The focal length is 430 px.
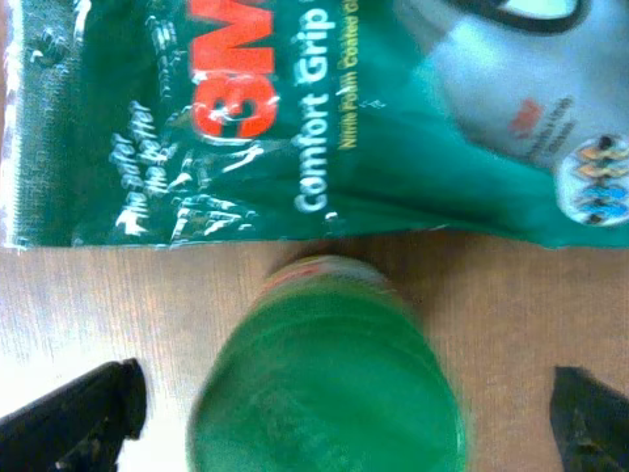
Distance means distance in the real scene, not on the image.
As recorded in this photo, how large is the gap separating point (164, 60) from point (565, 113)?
145mm

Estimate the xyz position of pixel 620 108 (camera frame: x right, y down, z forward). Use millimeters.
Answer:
(106, -44, 141)

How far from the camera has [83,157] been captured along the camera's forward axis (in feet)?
0.52

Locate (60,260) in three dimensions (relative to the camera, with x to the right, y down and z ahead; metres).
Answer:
(-0.105, 0.010, 0.180)

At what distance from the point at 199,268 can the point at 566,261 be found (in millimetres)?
155

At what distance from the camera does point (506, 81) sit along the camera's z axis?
0.471 ft

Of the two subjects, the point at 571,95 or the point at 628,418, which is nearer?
the point at 628,418

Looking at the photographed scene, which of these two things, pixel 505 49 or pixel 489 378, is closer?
pixel 505 49

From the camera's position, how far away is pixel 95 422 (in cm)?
8.0

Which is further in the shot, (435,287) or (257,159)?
(435,287)

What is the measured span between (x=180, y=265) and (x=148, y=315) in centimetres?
2.6

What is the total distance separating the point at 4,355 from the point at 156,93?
130mm

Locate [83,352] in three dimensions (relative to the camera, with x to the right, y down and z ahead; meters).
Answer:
(-0.098, 0.049, 0.185)

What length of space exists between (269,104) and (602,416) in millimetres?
133

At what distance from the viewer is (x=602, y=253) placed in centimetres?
17.4

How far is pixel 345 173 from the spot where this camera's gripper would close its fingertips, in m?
0.08

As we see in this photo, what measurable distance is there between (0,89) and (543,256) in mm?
230

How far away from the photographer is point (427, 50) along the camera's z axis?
14.7cm

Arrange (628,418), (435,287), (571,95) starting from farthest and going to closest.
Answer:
(435,287)
(571,95)
(628,418)

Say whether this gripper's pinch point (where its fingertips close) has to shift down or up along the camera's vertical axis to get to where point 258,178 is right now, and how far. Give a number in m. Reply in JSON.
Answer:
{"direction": "up", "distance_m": 0.055}

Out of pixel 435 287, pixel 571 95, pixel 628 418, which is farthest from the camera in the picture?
pixel 435 287

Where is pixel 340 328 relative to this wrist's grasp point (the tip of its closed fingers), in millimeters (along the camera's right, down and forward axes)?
(1, -14, 0)

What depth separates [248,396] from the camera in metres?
0.09

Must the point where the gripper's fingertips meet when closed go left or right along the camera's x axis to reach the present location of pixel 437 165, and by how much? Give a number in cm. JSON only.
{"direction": "right", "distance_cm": 3.9}

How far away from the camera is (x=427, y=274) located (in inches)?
6.97

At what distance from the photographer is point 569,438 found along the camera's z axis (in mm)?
82

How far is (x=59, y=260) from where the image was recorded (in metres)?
0.18
